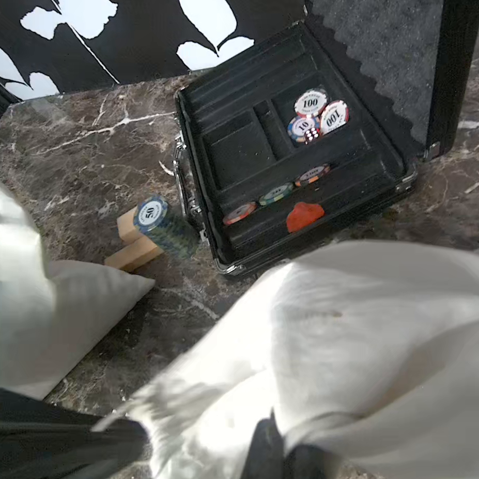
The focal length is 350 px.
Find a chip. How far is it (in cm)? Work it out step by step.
Position in the image: (247, 207)
Edges: (223, 223), (255, 203)
Size in pixels = sqrt((255 - 223)^2 + (223 - 203)^2) = 38 px
Physical size ≈ 3.8 cm
Depth = focal length * physical size / size in pixels = 350 * 3.8 / 38 = 35.0 cm
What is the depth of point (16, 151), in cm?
62.6
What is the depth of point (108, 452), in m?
0.18
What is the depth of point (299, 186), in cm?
35.8
